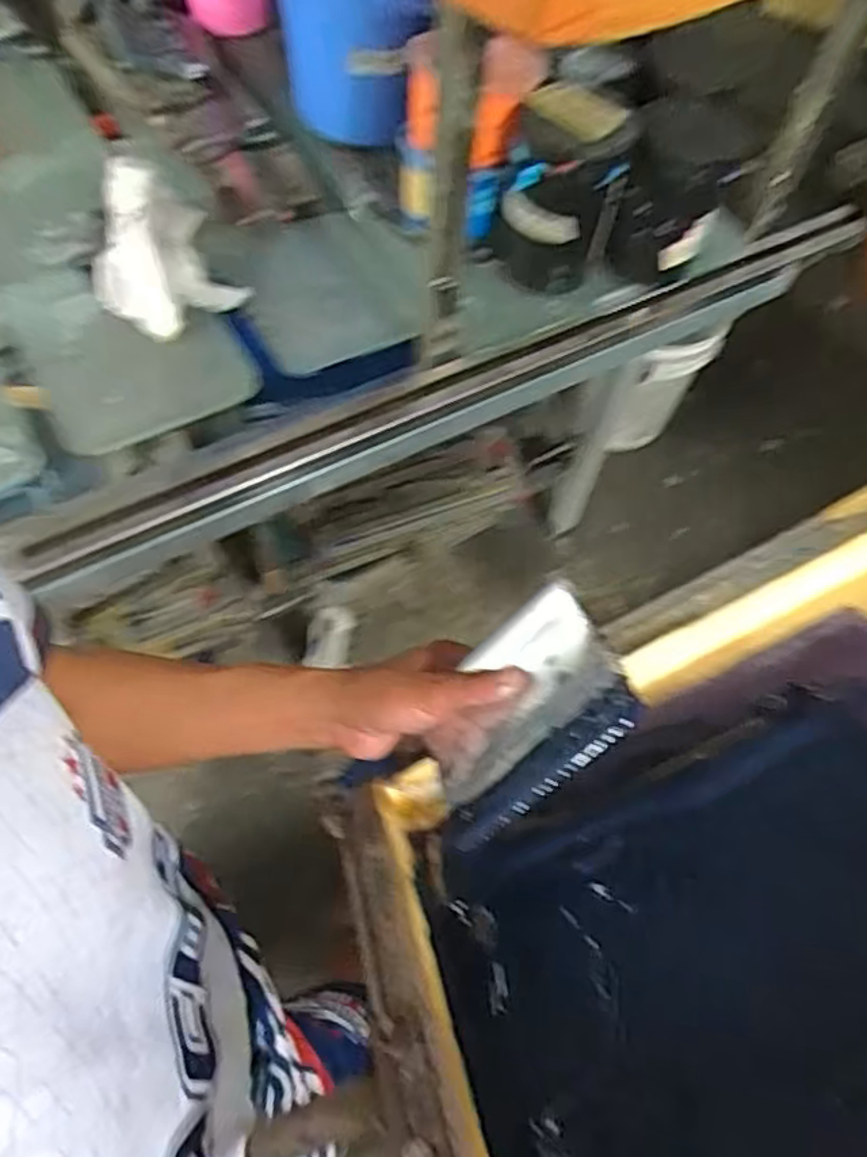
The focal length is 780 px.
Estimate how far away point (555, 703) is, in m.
0.442
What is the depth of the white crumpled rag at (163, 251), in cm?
80.7
